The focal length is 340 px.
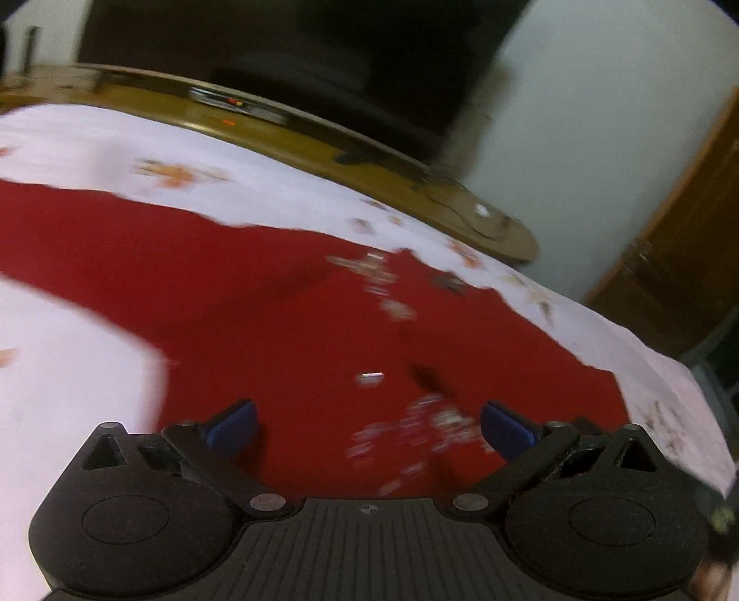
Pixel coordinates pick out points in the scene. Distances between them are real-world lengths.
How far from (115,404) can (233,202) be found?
7.60 inches

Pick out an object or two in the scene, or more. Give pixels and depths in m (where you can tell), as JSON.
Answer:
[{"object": "white floral bedsheet", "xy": [69, 370]}, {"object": "wooden TV bench", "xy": [324, 148], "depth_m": 0.719}]

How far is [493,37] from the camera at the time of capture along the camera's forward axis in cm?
54.8

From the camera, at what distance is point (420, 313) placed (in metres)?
0.257

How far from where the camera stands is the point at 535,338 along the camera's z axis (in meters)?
0.320

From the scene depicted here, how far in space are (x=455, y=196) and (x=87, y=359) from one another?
2.938 feet

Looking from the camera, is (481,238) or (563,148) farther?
(563,148)

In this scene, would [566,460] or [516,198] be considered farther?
[516,198]

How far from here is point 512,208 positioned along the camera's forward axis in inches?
42.89

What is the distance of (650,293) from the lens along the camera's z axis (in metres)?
1.068

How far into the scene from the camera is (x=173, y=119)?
567 mm

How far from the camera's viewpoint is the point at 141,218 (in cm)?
19.1

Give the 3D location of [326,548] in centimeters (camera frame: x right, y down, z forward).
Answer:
(-0.7, 3.9, 4.8)

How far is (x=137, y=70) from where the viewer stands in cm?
57.8

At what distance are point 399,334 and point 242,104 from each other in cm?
77.3

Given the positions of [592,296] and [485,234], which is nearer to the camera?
[485,234]

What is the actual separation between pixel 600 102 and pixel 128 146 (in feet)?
4.171

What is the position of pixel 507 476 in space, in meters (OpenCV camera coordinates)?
(0.032, 0.037, 0.069)
